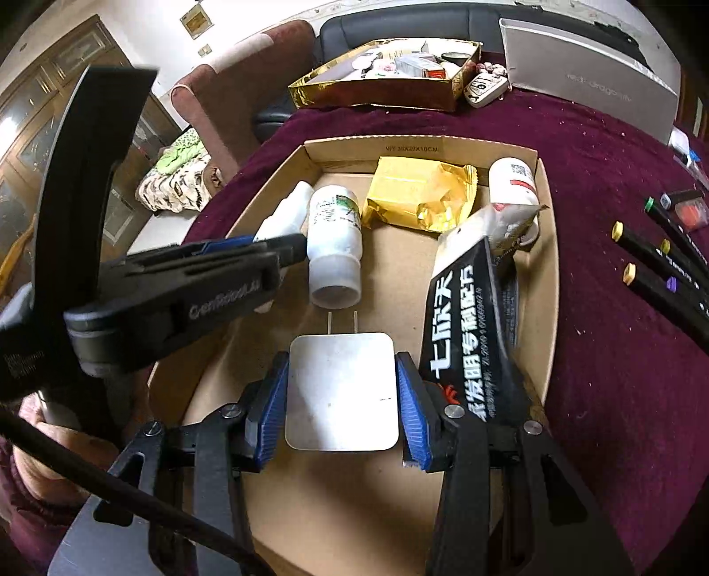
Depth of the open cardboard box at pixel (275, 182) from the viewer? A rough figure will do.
212 mm.
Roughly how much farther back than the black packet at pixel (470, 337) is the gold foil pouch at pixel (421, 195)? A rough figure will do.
70 mm.
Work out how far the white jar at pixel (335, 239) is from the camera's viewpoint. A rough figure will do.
150 mm.
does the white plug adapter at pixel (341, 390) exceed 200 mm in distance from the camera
No.
